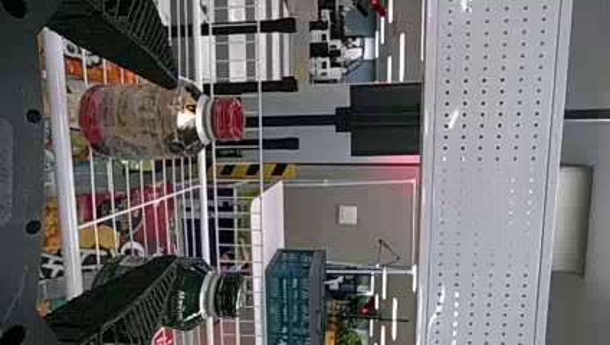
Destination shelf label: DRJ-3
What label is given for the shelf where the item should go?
The destination shelf label is DRJ-3.
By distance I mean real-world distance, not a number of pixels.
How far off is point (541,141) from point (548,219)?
0.12 m.
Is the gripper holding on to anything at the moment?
The gripper's black ribbed fingers are open wide, and nothing appears to be clamped between them.
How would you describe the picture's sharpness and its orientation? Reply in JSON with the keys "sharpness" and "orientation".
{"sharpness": "somewhat soft and grainy", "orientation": "rotated sideways"}
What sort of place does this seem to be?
It looks like an indoor space with white wire shelving and a perforated metal panel, something like a shop or a lab mock-up of one.
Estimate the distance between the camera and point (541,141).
0.44 m.
